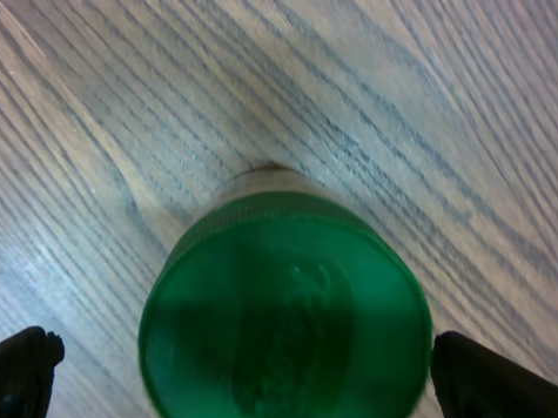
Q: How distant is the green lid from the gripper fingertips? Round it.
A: About 2 centimeters.
